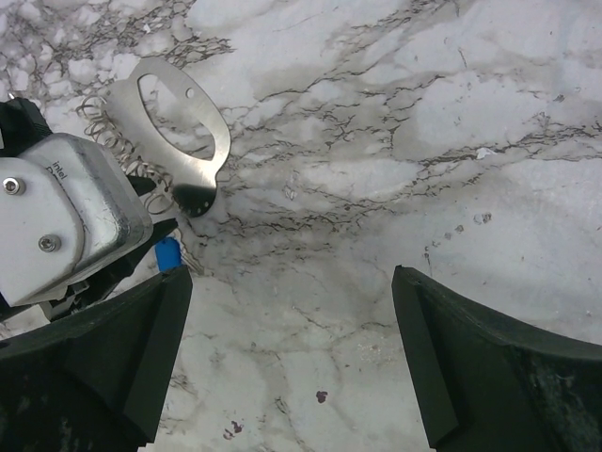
How far apart, point to point, are the spot at column 75, row 81 and the spot at column 43, row 196?
(A) 88.3 cm (B) 17.2 cm (C) 29.7 cm (D) 51.2 cm
Answer: C
does the spot at column 75, row 81 sit further than 81 cm away from the lens
(A) Yes (B) No
Answer: B
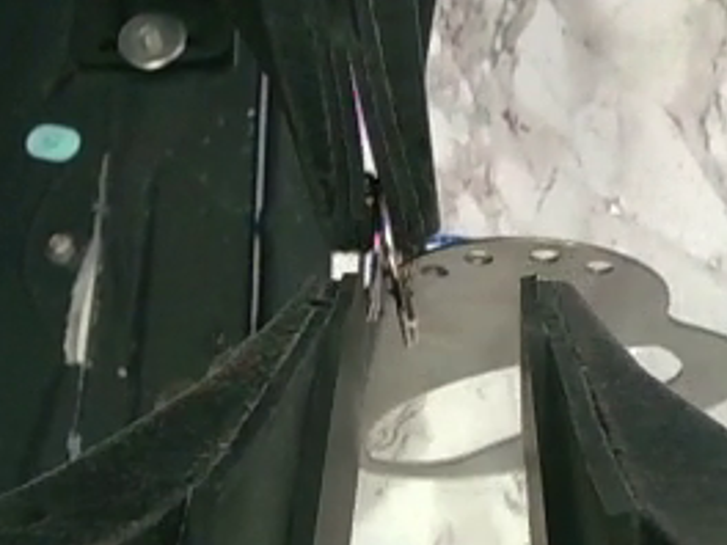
How far apart, point to point, are the spot at column 565, row 229 and the spot at column 623, row 436?
(A) 63.5 cm (B) 34.6 cm (C) 116.8 cm
Answer: B
does the spot at column 623, row 436 sit further than 5.8 cm away from the lens
(A) No (B) Yes
Answer: B
